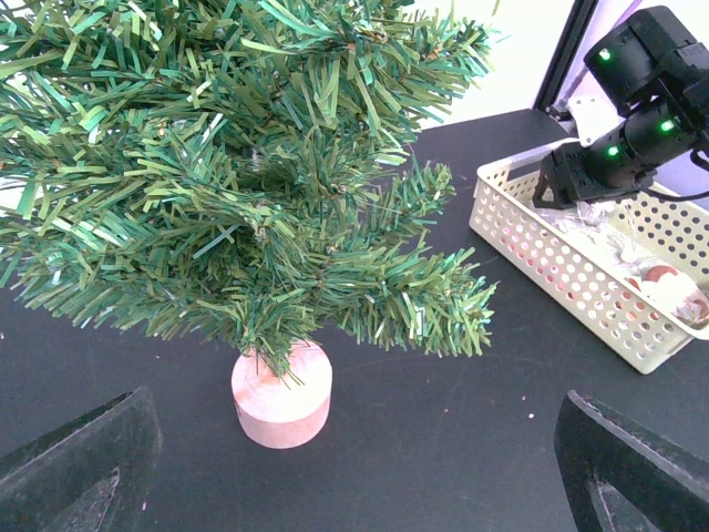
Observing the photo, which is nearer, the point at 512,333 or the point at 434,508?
the point at 434,508

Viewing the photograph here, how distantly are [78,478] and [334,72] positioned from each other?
0.363 feet

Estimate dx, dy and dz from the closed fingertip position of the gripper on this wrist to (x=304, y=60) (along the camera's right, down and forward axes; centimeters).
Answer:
(-1.7, -9.7, 3.6)

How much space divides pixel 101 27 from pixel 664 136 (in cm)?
43.2

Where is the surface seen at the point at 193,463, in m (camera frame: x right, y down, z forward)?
(-0.130, 0.156, 0.344)

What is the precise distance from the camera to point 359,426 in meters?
0.379

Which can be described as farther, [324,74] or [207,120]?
[207,120]

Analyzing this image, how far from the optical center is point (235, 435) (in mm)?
364

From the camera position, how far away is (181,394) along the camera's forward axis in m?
0.385

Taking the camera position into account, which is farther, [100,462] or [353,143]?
[353,143]

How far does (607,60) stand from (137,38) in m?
0.410

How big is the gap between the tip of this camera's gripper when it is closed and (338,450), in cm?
29.2

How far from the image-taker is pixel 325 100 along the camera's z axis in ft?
0.407

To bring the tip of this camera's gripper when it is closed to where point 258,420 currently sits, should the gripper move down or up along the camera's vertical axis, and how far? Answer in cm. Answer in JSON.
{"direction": "down", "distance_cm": 8.2}

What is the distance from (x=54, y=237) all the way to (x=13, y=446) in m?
0.279

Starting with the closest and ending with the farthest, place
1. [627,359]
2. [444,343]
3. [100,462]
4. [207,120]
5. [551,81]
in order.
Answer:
[100,462], [207,120], [444,343], [627,359], [551,81]

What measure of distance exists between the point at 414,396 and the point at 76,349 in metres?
0.321

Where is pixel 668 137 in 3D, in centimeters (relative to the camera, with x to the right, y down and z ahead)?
(27.5, -11.5, 37.8)

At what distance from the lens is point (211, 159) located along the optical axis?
151 mm

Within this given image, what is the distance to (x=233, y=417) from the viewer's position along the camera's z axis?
374 mm

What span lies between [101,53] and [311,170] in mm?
74

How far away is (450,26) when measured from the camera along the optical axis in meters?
0.174

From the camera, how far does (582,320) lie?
1.568ft

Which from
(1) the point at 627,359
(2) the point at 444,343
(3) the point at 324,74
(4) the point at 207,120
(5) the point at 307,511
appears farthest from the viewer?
(1) the point at 627,359

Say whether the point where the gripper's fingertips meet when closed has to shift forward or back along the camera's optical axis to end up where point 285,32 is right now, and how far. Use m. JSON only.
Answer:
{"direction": "forward", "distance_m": 0.030}

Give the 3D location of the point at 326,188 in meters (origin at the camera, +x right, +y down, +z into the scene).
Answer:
(-0.011, -0.030, 0.165)

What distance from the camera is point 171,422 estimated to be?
0.366 metres
